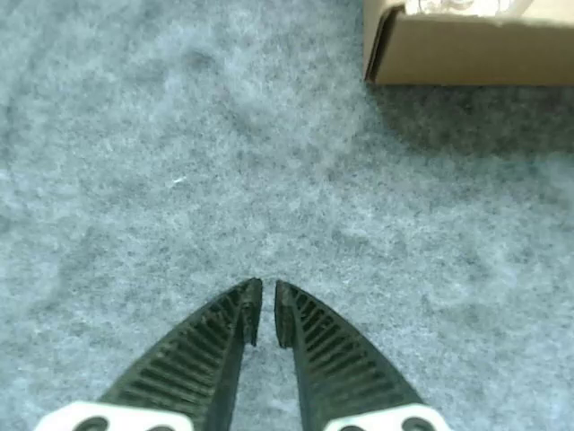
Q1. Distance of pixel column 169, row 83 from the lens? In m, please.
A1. 0.147 m

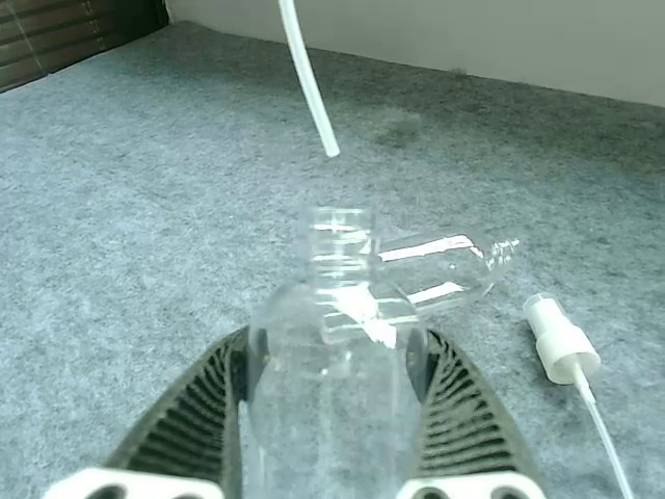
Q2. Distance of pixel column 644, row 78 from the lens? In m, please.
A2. 0.380 m

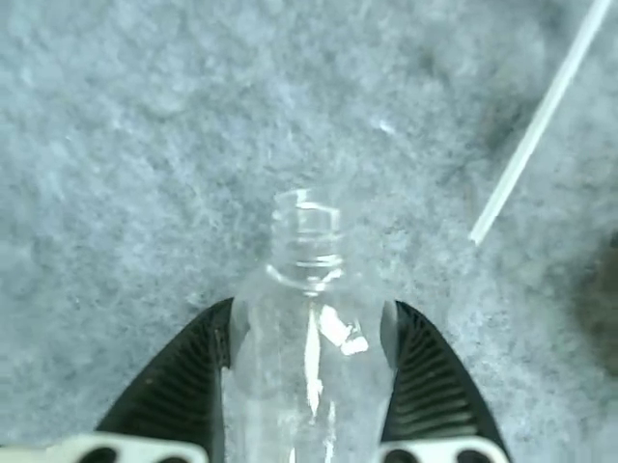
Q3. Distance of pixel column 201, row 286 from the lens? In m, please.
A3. 0.126 m

